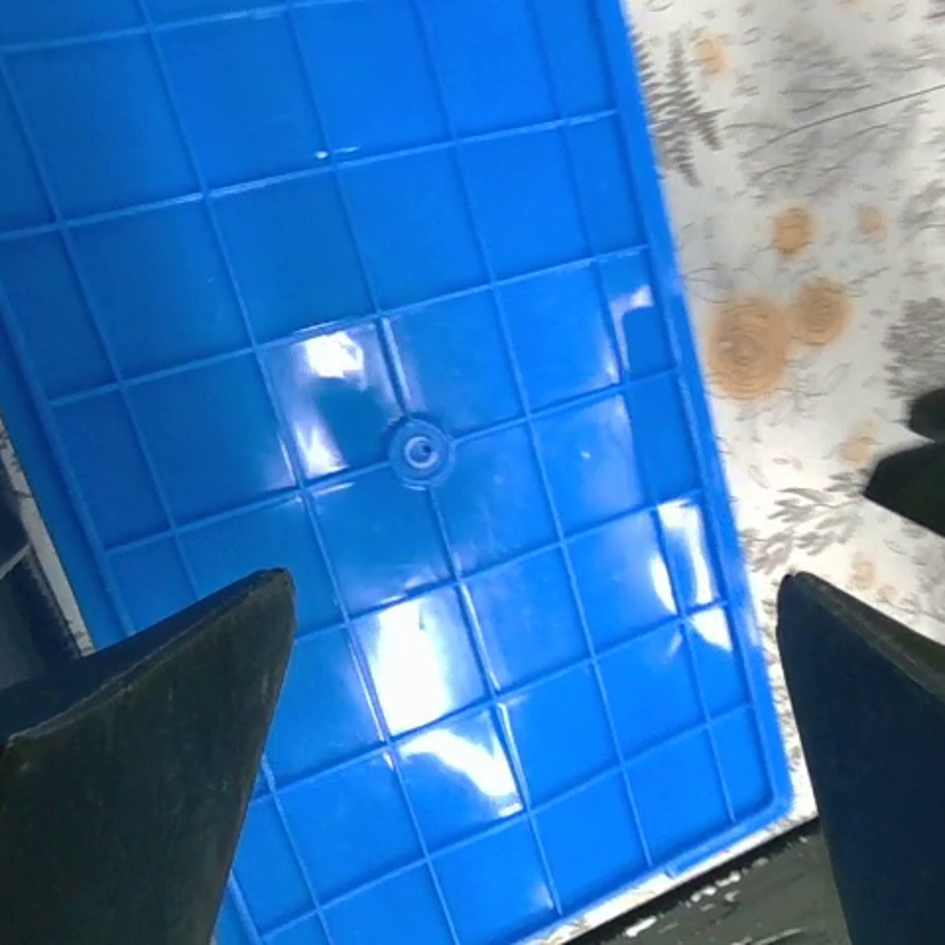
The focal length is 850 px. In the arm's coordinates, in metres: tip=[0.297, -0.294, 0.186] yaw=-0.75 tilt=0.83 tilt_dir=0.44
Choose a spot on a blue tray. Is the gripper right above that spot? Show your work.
Blue tray: at (292, 211)
Where the gripper would land: (410, 510)
Gap right in the picture ~ -0.030 m
Gap up in the picture ~ 0.080 m
Picture right, in the arm's axes = (cos(yaw), sin(yaw)) = (cos(-0.75), sin(-0.75)) = (0.732, -0.682)
Picture up, in the arm's axes = (-sin(yaw), cos(yaw)) = (0.682, 0.732)
Move = gap right * picture right + gap up * picture up = -0.030 * (0.732, -0.682) + 0.080 * (0.682, 0.732) = (0.033, 0.079) m
Target = tip + move = (0.297, -0.294) + (0.033, 0.079) = (0.330, -0.215) m
Distance to move = sqrt(0.033**2 + 0.079**2) = 0.086 m
Lined up (within 0.02 m)? 0.086 >= 0.02, so no
